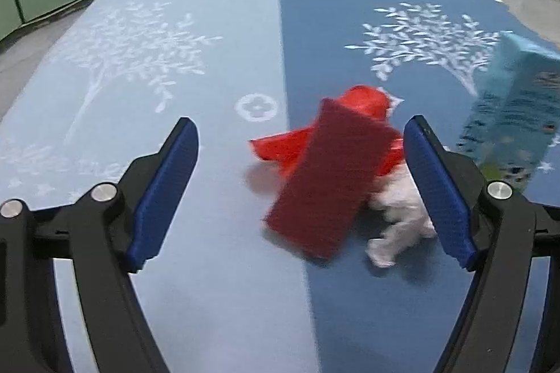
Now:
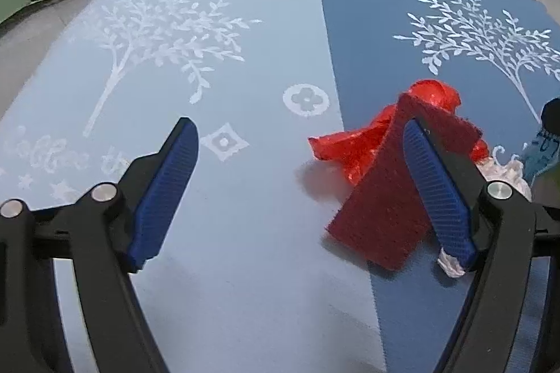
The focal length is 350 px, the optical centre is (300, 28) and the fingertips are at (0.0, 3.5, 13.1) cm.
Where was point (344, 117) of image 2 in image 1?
[290, 122]
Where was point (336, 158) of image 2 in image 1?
[277, 158]
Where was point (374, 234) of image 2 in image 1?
[307, 226]
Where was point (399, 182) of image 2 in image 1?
[326, 179]
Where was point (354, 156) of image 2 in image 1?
[292, 156]
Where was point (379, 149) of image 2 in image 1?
[307, 149]
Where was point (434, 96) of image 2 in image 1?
[362, 100]
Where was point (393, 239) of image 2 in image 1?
[323, 230]
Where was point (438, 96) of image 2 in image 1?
[366, 100]
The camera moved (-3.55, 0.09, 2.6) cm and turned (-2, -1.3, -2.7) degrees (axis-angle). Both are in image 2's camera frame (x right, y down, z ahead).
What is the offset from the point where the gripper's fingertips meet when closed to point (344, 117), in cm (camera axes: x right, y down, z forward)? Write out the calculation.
Match in image 1: (290, 122)
Lens distortion: small
Without the rotation = (290, 122) rotated by (2, 1.3, 2.7) degrees = (294, 109)
Disparity in x = 294 - 344 = -50 px
Pixels from centre = 294 - 300 = -6 px
Depth = (focal length * move right - pixels from centre * move ahead) / disparity = (350 * (-3.55) - (-6) * 2.6) / (-50) = (-1242.5 - (-15.6)) / (-50) = -1226.9 / (-50) = 24.5 cm
Right of the camera: about 3.1 cm
Down from the camera: about 6.4 cm
Offset = (right, down, depth) - fingertips = (3.1, 6.4, 24.5) - (0.0, 3.5, 13.1) = (3.1, 2.9, 11.4) cm
If I closed now, would that point be between the fingertips? no
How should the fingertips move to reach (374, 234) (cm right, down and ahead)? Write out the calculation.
Match in image 1: (307, 226)
Lens distortion: too large to triangulate
Estimated depth: about 14.9 cm
Right of the camera: about 3.6 cm
Down from the camera: about 10.3 cm
Offset = (right, down, depth) - fingertips = (3.6, 10.3, 14.9) - (0.0, 3.5, 13.1) = (3.6, 6.8, 1.8) cm
If I closed now, would that point be between the fingertips? no
